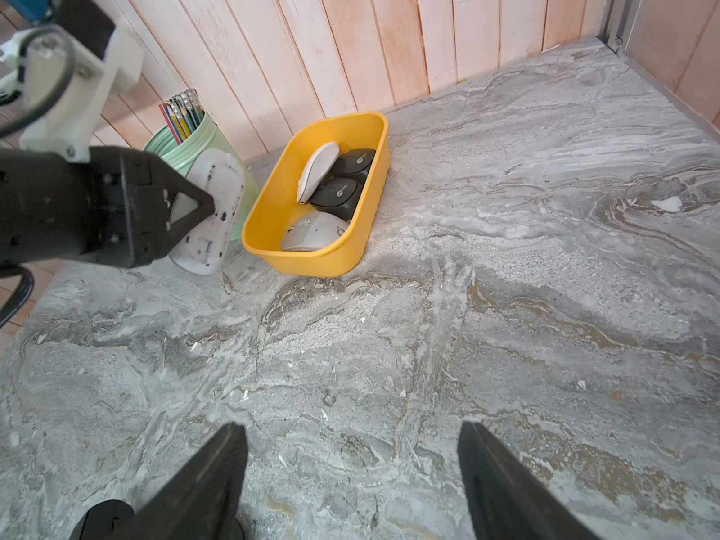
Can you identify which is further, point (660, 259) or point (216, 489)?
point (660, 259)

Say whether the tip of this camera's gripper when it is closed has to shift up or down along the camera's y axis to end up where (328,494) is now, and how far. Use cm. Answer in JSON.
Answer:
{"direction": "down", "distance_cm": 13.1}

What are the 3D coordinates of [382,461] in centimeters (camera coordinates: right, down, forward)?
(1.9, 15.3, 26.2)

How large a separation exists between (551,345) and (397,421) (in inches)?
5.88

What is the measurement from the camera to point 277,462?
0.289 m

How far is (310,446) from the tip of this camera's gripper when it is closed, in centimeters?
22.4

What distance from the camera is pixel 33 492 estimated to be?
1.191ft

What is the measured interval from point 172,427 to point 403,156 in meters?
0.455

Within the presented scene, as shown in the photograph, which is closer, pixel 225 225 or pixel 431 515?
pixel 431 515

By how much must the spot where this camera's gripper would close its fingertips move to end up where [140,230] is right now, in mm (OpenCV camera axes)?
(-133, -72, 86)

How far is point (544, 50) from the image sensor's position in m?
0.516

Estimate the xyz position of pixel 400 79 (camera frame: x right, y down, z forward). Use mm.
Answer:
(72, -321, 541)

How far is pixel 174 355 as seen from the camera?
15.98 inches

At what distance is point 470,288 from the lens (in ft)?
1.047

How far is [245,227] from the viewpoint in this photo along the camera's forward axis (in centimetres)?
39.3

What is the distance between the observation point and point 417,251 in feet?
1.198

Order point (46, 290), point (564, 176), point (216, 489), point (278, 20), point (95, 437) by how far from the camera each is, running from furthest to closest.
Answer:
point (46, 290) > point (278, 20) > point (95, 437) > point (564, 176) > point (216, 489)

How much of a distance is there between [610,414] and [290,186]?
0.440 m

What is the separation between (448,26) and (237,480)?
0.609 m

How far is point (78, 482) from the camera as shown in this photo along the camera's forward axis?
0.350 metres

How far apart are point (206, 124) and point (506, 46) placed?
1.631 feet

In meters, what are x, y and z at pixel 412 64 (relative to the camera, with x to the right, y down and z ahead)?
(0.092, -0.336, 0.525)

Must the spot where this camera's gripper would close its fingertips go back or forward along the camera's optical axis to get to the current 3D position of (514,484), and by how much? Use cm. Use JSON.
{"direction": "back", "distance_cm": 2.8}

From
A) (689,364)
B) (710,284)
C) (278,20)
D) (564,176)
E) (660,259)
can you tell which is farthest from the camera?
(278,20)

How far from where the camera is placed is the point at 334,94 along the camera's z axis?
0.556m

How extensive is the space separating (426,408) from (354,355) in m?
0.087

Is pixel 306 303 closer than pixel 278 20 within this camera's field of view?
Yes
